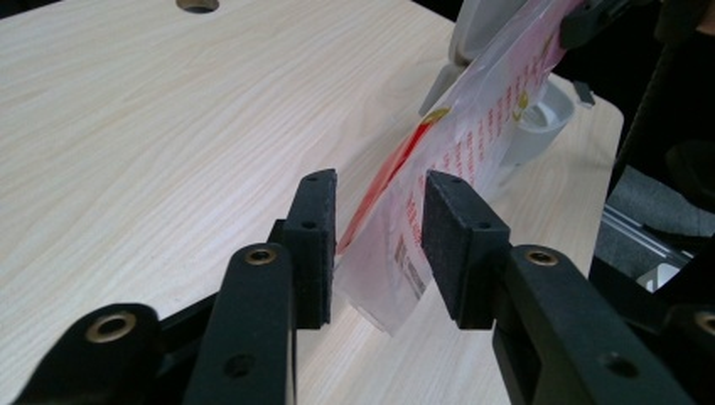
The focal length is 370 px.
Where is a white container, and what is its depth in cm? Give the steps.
Position in the image: (547, 115)
Edges: (506, 164), (564, 94)
Apparent size = √((564 − 506)² + (164 − 94)²) = 91 px
True size ≈ 7.3 cm
Depth = focal length × true size / apparent size = 370 × 7.3 / 91 = 29.7 cm
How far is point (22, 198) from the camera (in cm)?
26.1
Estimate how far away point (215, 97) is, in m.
0.355
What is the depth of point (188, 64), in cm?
37.5
